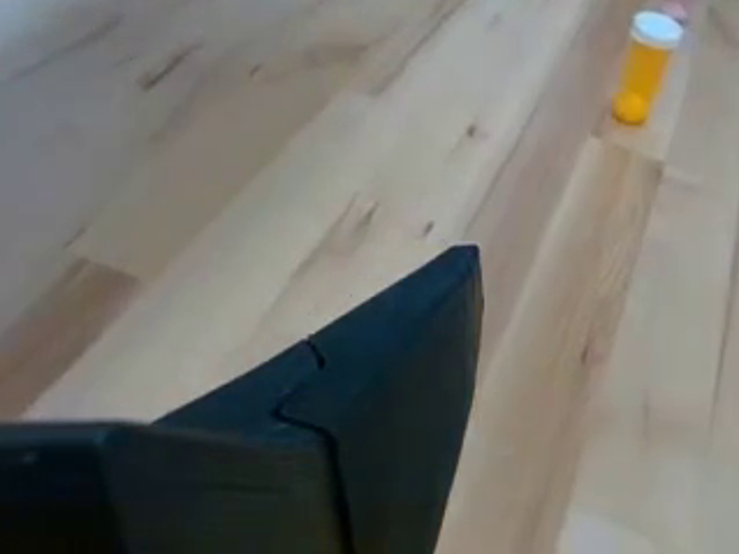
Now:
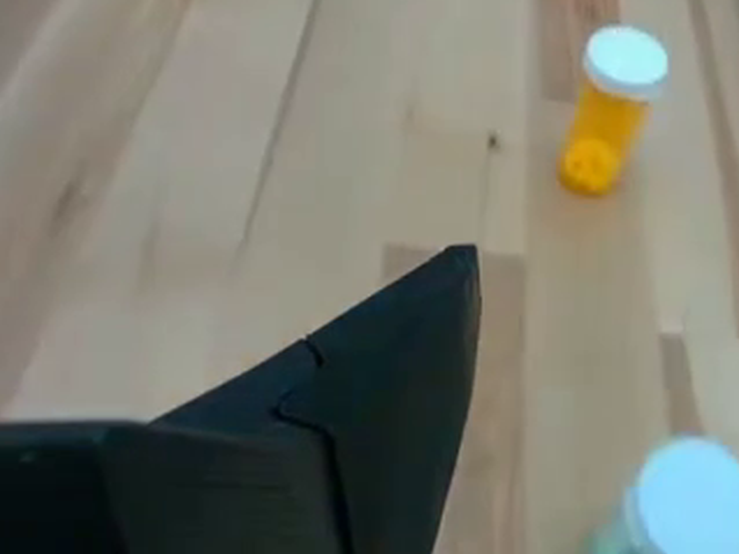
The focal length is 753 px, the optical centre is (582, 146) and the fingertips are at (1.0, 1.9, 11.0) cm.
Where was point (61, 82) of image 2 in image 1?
[572, 257]
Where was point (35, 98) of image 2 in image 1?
[557, 267]
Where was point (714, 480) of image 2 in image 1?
out of view
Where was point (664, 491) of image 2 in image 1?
out of view
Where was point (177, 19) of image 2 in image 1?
[642, 221]
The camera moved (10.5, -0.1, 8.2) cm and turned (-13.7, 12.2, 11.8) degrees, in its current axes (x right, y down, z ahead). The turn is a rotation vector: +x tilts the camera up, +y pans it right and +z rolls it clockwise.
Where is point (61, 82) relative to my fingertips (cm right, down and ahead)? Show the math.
Same point in image 1: (572, 257)
Lens distortion: small
Corrected for the turn = (572, 257) rotated by (13.7, -12.2, -11.8) degrees = (415, 94)
Disparity in x = 415 - 61 = 354 px
Pixels from centre = 415 - 582 = -167 px
Depth = (focal length · move right - pixels from centre · move ahead) / disparity = (753 · 10.5 - (-167) · 8.2) / 354 = (7906.5 - (-1369.4)) / 354 = 9275.9 / 354 = 26.2 cm
Right of the camera ≈ -18.4 cm
Down from the camera ≈ -2.2 cm
From the fingertips = (right, down, depth) - fingertips = (-18.4, -2.2, 26.2) - (1.0, 1.9, 11.0) = (-19.4, -4.1, 15.2) cm
If I closed now, would that point be between the fingertips? no
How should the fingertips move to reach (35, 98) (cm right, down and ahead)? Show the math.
Same point in image 1: (557, 267)
Lens distortion: small
Corrected for the turn = (557, 267) rotated by (13.7, -12.2, -11.8) degrees = (402, 107)
Disparity in x = 402 - 35 = 367 px
Pixels from centre = 402 - 582 = -180 px
Depth = (focal length · move right - pixels from centre · move ahead) / disparity = (753 · 10.5 - (-180) · 8.2) / 367 = (7906.5 - (-1476)) / 367 = 9382.5 / 367 = 25.6 cm
Right of the camera ≈ -18.8 cm
Down from the camera ≈ -1.6 cm
From the fingertips = (right, down, depth) - fingertips = (-18.8, -1.6, 25.6) - (1.0, 1.9, 11.0) = (-19.8, -3.5, 14.6) cm
If I closed now, would that point be between the fingertips? no
